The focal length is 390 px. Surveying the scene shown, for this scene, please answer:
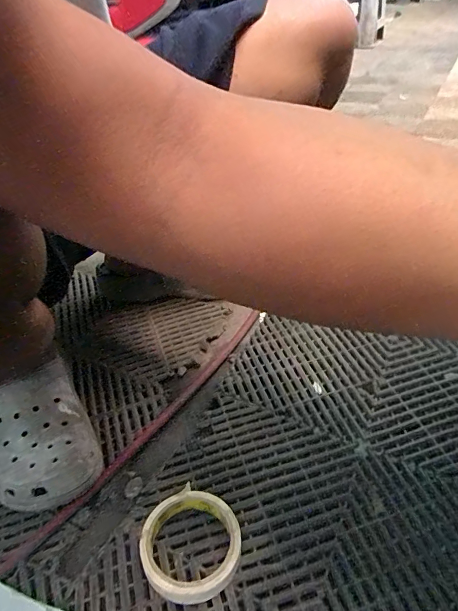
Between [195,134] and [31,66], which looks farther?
[195,134]

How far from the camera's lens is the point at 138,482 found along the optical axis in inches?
17.56

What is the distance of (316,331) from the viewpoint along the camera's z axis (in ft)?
2.030

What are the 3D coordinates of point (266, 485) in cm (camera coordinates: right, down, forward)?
(4.1, 20.0, 42.6)

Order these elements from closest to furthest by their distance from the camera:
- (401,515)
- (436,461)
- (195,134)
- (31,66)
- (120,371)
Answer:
(31,66), (195,134), (401,515), (436,461), (120,371)

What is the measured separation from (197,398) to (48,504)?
0.699ft

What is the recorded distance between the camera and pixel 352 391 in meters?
0.526

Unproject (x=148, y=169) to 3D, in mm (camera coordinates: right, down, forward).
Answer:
(-30, -51, 148)

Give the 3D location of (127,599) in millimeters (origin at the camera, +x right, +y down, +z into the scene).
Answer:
(-90, 261, 335)

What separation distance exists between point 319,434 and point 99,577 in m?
0.281

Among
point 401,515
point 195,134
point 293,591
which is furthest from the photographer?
point 401,515

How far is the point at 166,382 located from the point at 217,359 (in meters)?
0.086

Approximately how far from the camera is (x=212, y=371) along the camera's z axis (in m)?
0.574

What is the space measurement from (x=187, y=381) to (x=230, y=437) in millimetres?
113

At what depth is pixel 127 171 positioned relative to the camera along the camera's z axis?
0.477ft

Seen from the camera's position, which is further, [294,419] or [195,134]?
[294,419]

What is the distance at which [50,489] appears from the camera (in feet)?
1.294

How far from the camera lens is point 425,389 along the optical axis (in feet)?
1.724

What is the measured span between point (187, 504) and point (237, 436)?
106mm

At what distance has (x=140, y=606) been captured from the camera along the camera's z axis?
1.087 ft

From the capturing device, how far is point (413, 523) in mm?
391

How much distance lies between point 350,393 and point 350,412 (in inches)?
1.10

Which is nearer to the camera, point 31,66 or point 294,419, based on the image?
point 31,66
